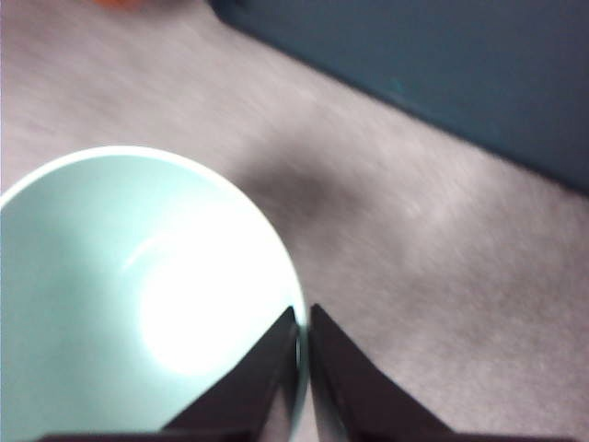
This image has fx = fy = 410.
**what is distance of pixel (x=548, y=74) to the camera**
It's roughly 189 mm from the lens.

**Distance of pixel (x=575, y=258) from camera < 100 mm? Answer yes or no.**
No.

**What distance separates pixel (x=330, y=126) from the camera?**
Close to 208 mm.

